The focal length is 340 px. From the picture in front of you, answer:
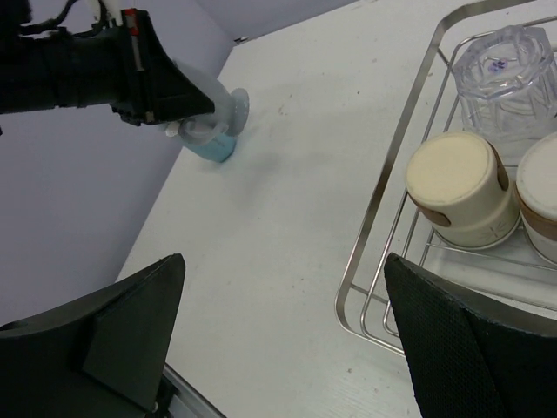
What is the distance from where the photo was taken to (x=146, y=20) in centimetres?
29.0

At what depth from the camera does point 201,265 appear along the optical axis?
57.2cm

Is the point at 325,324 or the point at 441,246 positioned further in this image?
the point at 325,324

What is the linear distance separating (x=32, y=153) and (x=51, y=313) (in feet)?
2.363

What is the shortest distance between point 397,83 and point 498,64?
0.747ft

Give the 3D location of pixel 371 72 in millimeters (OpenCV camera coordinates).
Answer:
(129, -214, 514)

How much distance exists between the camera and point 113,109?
34.2cm

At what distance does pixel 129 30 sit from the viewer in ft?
0.924

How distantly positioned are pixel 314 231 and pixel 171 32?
65.9 centimetres

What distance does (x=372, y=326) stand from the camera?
35.1 centimetres

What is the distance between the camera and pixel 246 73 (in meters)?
0.770

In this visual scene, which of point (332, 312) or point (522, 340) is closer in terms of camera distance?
point (522, 340)

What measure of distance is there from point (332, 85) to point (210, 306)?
15.76 inches

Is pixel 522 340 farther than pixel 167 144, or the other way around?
pixel 167 144

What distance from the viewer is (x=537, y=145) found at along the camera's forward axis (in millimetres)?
218

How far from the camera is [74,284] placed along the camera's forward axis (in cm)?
72.8

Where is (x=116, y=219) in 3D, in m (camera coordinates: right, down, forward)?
(-0.383, 0.010, 0.771)

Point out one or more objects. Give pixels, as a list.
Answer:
- silver wire dish rack (396, 165)
- clear glass (503, 74)
